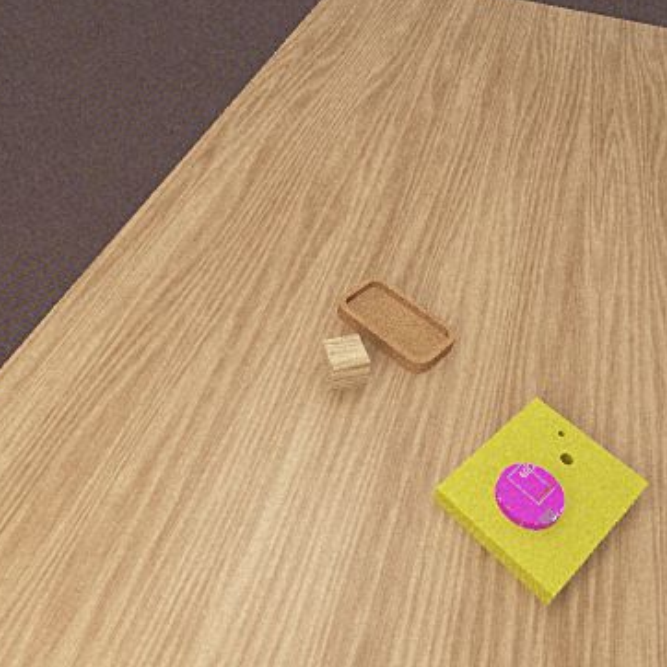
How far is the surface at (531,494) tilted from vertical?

Roughly 90°

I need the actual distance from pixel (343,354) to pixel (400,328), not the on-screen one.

Roughly 82 mm

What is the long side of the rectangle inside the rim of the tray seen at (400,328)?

Roughly 91 mm

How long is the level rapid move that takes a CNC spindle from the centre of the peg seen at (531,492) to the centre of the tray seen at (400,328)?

Roughly 191 mm

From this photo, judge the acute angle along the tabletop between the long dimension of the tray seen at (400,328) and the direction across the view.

Roughly 44°

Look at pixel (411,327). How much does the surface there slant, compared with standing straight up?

Roughly 89°

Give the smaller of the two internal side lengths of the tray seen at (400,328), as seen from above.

Roughly 47 mm

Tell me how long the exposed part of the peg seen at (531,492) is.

Roughly 9 mm

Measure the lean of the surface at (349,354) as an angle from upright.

Roughly 89°

